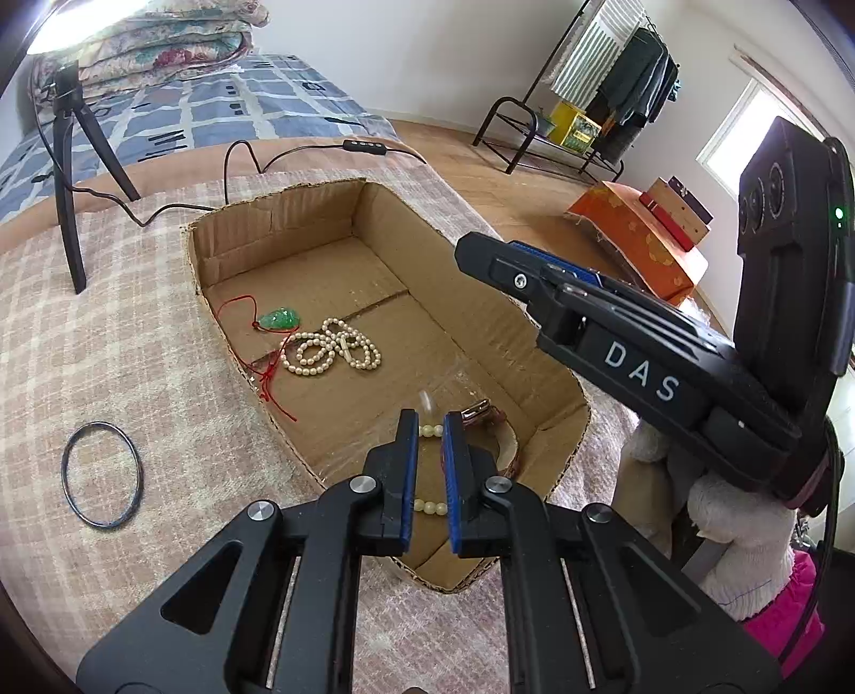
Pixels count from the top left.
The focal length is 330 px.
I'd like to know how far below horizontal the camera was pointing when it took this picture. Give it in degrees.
50°
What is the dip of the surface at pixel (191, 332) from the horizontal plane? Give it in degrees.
0°
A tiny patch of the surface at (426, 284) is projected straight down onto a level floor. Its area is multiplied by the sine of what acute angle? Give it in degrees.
11°
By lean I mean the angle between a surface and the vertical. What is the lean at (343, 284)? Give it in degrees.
89°
